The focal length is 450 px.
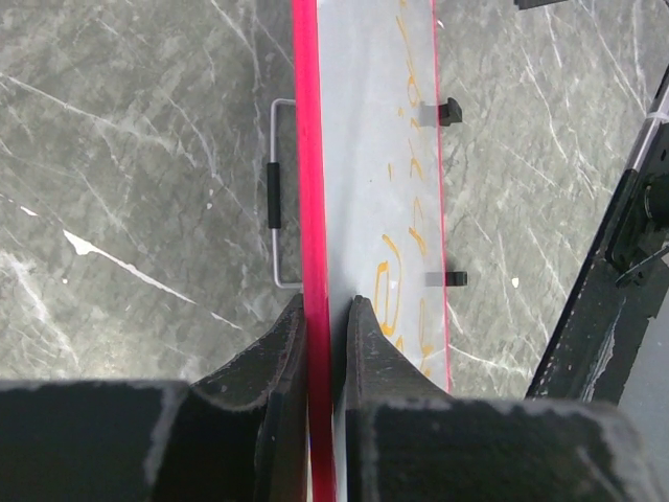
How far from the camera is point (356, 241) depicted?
149 millimetres

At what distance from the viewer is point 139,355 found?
1.086 feet

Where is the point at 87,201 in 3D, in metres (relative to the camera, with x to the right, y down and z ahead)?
(-0.173, -0.035, 0.322)

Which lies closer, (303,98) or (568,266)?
(303,98)

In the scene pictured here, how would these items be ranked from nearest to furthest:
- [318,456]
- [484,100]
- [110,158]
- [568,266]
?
[318,456] < [110,158] < [484,100] < [568,266]

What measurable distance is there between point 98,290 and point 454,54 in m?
0.373

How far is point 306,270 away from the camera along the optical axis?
12.2 centimetres

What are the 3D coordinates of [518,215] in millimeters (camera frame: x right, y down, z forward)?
(190, -36, 456)

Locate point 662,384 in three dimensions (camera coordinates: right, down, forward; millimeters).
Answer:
(398, 162, 524)

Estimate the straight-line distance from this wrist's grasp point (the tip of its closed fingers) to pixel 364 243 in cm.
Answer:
2.4

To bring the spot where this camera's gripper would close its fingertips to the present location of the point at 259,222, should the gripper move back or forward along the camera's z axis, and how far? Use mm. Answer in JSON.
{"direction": "forward", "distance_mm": 214}

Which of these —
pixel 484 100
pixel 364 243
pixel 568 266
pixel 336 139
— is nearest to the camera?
pixel 336 139

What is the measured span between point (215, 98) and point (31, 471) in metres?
0.356

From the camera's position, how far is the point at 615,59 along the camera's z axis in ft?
1.685

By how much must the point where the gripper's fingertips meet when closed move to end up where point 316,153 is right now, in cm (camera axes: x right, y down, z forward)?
(-0.5, -4.5, -2.6)

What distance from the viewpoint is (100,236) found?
324 millimetres

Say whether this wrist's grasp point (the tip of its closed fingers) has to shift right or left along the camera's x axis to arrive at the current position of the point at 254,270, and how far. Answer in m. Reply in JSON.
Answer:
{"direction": "left", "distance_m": 0.063}

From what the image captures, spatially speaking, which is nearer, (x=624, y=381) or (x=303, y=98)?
(x=303, y=98)

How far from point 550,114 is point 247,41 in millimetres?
323

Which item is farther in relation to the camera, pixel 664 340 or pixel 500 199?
pixel 664 340

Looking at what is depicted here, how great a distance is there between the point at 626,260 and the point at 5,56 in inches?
23.68

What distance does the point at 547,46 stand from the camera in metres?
0.475

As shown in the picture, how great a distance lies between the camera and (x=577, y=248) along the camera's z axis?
48.4 centimetres

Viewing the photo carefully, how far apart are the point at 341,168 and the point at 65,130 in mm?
267

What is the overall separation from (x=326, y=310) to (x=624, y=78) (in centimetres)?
57.2

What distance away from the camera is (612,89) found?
0.509 metres

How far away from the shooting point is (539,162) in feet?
1.534
